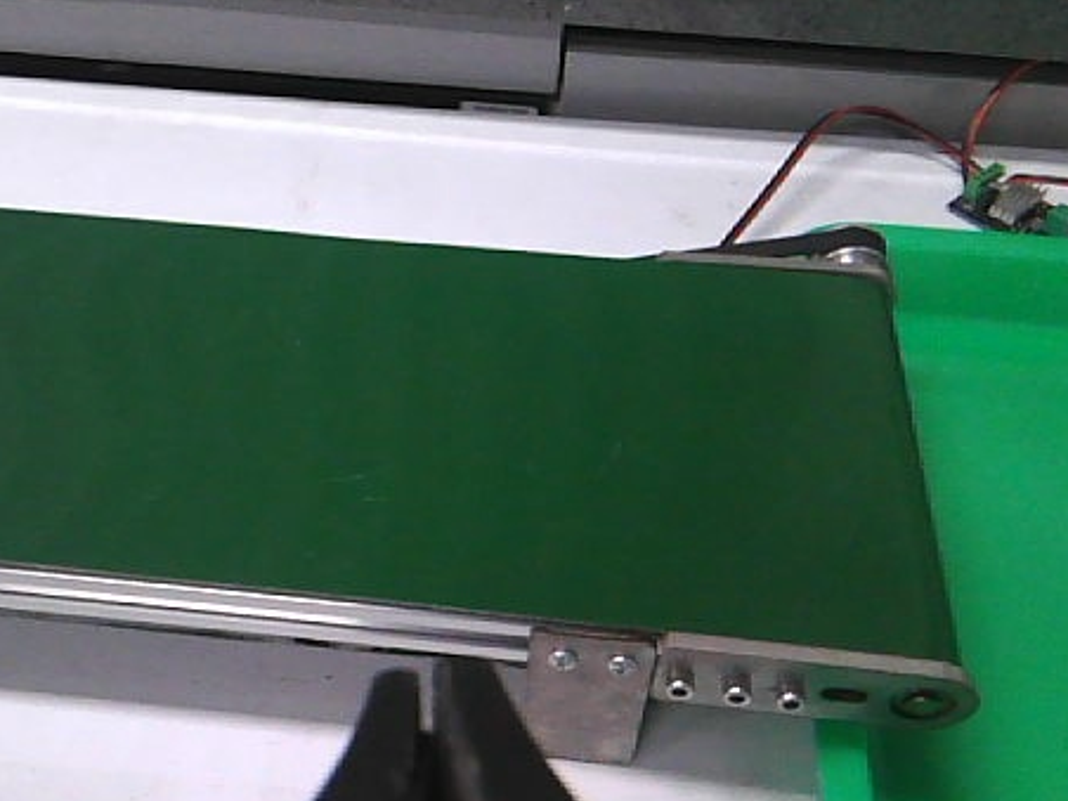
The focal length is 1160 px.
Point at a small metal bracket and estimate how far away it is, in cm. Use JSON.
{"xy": [587, 676], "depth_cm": 31.4}
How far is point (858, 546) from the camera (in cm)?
31.9
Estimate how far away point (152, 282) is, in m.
0.389
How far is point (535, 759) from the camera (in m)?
0.092
